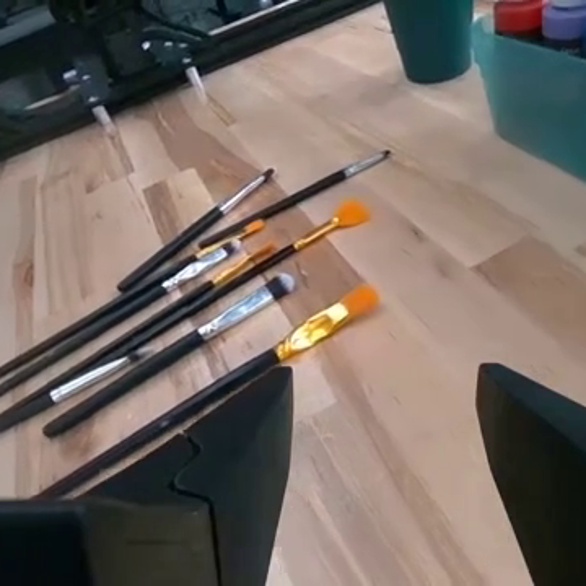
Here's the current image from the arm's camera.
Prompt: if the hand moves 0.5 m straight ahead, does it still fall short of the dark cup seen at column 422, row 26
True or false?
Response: False.

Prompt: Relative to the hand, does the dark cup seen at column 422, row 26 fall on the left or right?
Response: Right.

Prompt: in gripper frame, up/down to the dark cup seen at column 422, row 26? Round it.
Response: Up 0.11 m.

